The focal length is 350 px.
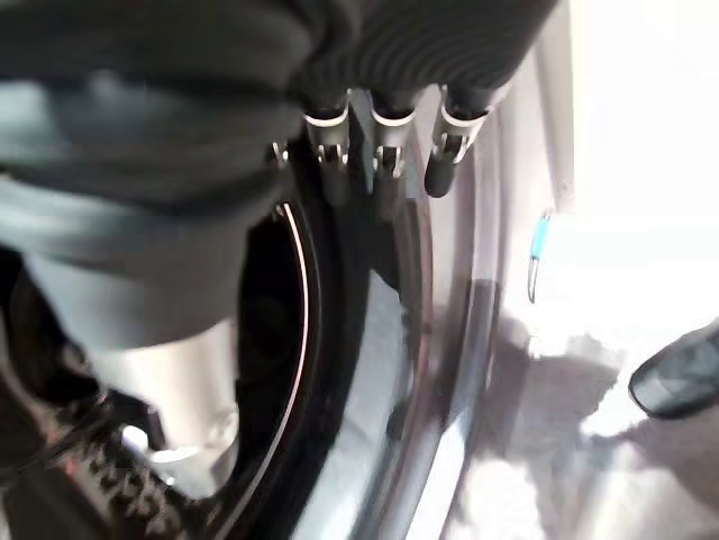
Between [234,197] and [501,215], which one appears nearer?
[234,197]

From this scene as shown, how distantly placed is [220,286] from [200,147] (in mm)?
30

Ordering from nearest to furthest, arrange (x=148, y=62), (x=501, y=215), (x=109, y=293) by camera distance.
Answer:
(x=148, y=62) < (x=109, y=293) < (x=501, y=215)

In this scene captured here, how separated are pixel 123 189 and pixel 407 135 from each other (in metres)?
0.113

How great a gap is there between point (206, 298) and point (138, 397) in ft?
0.102

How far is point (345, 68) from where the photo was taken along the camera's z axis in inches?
2.69

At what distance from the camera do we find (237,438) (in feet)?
0.350

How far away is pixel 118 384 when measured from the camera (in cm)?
7.9

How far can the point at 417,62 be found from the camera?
6.9cm

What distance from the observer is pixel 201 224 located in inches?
2.43

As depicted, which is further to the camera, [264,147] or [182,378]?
[182,378]

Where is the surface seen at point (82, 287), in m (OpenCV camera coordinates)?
(-0.045, 0.000, 0.062)

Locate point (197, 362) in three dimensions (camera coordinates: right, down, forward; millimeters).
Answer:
(-33, 17, 81)

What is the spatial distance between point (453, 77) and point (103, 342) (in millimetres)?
90

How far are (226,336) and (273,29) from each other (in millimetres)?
62

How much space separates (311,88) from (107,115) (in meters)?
0.042

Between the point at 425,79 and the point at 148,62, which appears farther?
the point at 425,79

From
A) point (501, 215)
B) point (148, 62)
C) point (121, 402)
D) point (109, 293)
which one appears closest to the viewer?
point (148, 62)

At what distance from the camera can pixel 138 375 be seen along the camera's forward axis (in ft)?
0.253

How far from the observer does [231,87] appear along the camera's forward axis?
50 mm

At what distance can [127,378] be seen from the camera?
0.077 meters

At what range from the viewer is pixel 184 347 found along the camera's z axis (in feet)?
0.251

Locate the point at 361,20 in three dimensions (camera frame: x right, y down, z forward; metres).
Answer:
(0.003, -0.042, 0.057)
